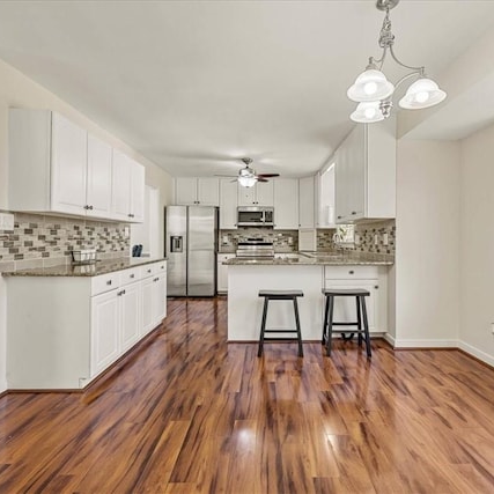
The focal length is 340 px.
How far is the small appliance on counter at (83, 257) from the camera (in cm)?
333.0
